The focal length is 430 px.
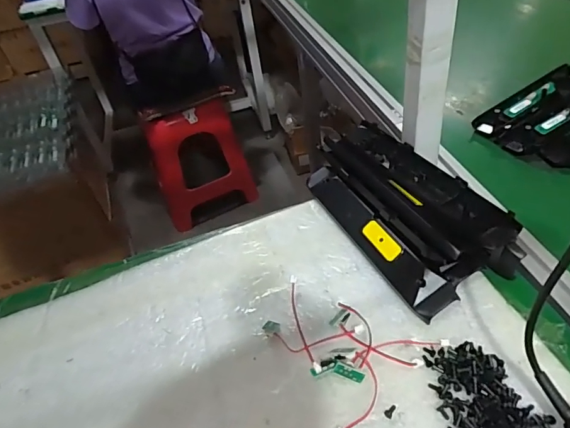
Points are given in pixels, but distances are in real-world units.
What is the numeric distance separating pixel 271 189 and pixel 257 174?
0.332 ft

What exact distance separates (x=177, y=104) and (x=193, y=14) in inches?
12.10

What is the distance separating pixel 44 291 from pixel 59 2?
1.474 m

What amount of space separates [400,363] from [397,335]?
0.034 metres

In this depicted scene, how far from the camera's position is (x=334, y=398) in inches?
17.04

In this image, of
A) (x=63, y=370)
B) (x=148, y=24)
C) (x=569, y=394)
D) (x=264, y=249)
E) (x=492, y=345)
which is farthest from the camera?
(x=148, y=24)

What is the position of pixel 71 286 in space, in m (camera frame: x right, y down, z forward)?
(-0.281, 0.094, 0.590)

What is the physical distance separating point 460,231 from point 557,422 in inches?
7.94

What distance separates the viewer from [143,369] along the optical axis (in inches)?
18.97

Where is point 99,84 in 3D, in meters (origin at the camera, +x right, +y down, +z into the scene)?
(-1.109, -0.779, 2.589)

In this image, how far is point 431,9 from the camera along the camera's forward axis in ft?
1.505

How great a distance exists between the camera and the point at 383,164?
0.581 m

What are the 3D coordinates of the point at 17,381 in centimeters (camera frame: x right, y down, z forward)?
(-29.0, 18.0, 49.3)

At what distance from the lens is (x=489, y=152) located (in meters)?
0.675

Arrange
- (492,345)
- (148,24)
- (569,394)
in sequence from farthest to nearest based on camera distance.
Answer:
(148,24) > (492,345) > (569,394)

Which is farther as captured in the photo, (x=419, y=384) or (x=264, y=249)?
(x=264, y=249)

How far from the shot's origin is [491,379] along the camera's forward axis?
1.367ft

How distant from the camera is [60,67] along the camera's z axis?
1693 mm

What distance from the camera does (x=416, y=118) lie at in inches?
21.82

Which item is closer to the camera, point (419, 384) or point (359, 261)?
point (419, 384)

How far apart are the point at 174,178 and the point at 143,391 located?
4.103ft

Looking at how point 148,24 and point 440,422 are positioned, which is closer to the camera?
point 440,422

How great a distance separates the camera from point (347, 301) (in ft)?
1.662
